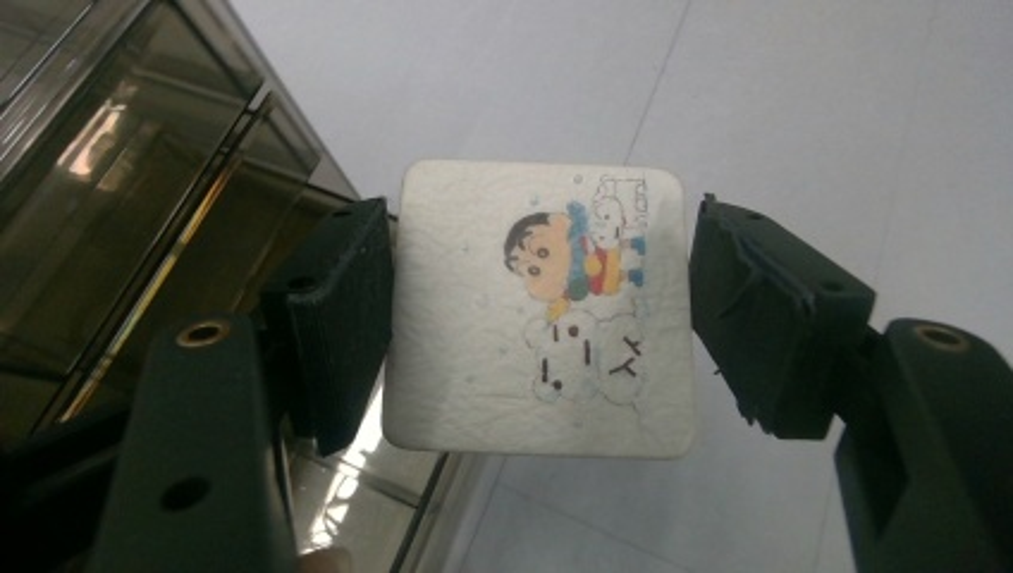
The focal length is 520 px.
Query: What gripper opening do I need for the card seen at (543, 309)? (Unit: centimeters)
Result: 5.1 cm
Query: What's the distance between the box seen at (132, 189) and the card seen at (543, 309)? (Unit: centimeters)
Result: 9.0 cm
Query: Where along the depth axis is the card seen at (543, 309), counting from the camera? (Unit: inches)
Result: 3.5 in
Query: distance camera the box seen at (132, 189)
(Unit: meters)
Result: 0.108 m
